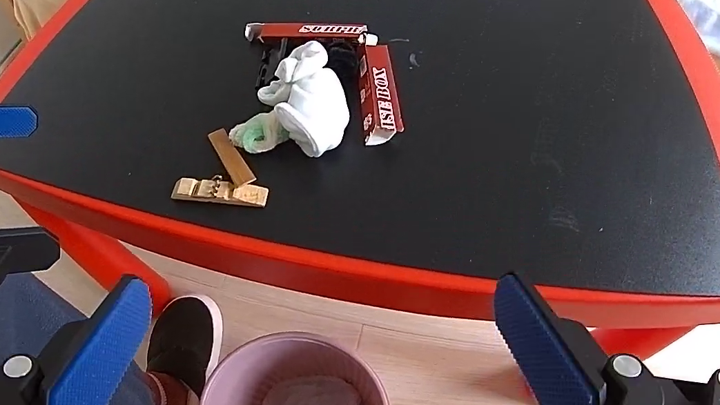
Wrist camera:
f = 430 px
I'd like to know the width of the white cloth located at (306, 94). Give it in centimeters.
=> 5.6 cm.
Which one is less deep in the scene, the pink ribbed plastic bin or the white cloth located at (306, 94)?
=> The white cloth.
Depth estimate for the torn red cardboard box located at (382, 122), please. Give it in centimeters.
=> 24.6 cm.
